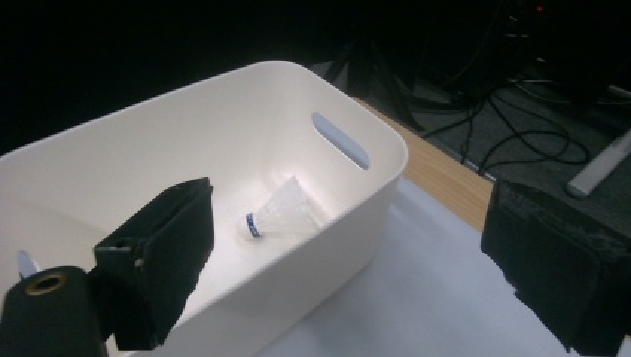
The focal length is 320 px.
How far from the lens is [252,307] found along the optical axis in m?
0.19

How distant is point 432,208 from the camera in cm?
37.8

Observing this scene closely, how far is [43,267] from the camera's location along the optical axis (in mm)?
236

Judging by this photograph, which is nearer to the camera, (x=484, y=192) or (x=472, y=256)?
(x=472, y=256)

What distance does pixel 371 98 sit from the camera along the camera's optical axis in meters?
1.62

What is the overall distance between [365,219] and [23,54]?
3.759ft

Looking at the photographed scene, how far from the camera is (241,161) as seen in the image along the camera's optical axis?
36.8cm

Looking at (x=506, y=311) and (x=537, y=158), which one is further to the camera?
(x=537, y=158)

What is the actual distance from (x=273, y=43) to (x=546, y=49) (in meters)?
1.49

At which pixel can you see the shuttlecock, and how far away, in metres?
(276, 210), 0.355 metres

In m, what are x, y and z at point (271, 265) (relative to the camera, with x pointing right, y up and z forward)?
(-0.023, -0.046, 0.170)

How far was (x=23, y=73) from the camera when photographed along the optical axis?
0.92 meters

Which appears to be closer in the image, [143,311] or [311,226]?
[143,311]

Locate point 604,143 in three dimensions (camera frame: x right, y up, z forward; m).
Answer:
(1.243, 0.148, 1.377)

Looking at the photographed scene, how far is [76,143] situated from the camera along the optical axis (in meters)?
0.25

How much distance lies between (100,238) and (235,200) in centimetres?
13.6

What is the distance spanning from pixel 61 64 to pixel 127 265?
3.977 feet

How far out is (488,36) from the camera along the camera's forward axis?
3.977 feet
